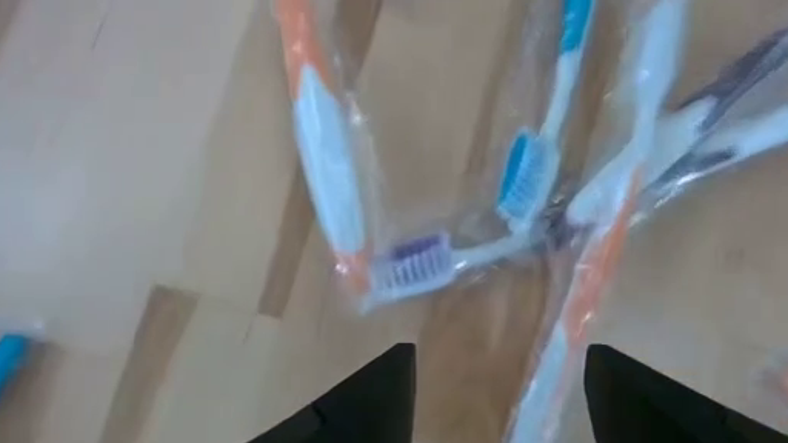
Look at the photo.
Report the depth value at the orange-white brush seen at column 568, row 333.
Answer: 0.149m
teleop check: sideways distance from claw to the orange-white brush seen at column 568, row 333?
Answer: 0.024m right
